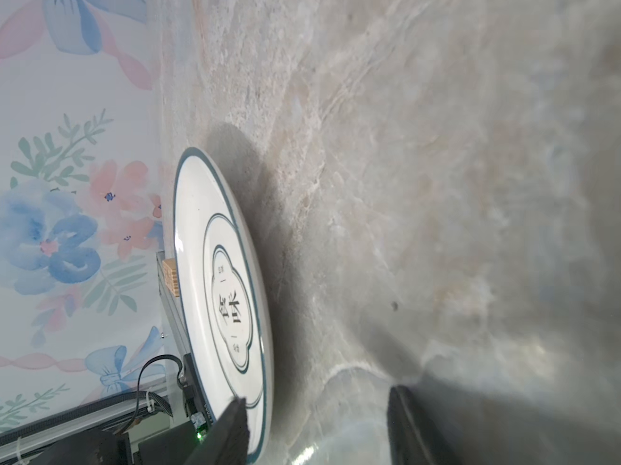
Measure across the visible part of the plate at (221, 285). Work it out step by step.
True span ≈ 16.0 cm
Opposite edges: (190, 148), (257, 457)
Span in the image = sqrt((257 - 190)^2 + (457 - 148)^2) = 316 px
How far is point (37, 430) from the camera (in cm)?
52.0
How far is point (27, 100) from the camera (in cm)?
37.1
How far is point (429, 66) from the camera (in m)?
0.07
